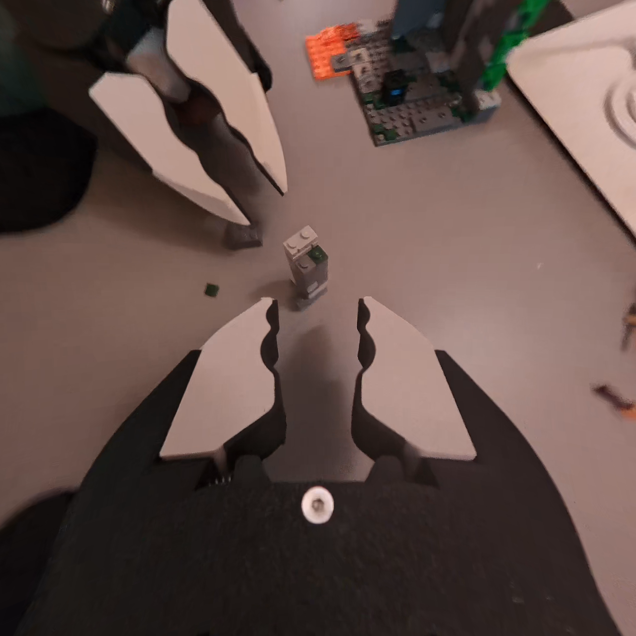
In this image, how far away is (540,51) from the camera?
9.06 inches

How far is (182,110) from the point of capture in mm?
182

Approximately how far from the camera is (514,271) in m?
0.192

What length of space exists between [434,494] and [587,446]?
0.189m

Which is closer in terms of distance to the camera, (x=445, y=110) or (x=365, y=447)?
(x=365, y=447)

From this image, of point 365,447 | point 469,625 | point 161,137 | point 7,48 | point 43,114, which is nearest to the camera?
point 469,625

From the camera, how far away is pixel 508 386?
17.5 cm

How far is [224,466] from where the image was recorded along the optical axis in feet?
0.210

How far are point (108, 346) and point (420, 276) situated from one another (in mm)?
229

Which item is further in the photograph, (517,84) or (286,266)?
(517,84)

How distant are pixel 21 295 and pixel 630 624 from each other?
435 millimetres

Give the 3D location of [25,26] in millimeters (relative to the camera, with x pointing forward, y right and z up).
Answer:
(118, -129, 129)

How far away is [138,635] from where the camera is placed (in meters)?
0.036

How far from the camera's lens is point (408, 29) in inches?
9.04

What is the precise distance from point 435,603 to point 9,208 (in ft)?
1.042

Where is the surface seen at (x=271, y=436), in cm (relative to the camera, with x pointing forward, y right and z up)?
(7.2, -1.3, -3.2)

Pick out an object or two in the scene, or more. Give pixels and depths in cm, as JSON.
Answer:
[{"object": "dark grey brick", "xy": [242, 237], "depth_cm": 19.3}, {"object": "main grey-green build", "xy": [423, 103], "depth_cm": 22.3}]

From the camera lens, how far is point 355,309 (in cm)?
19.0
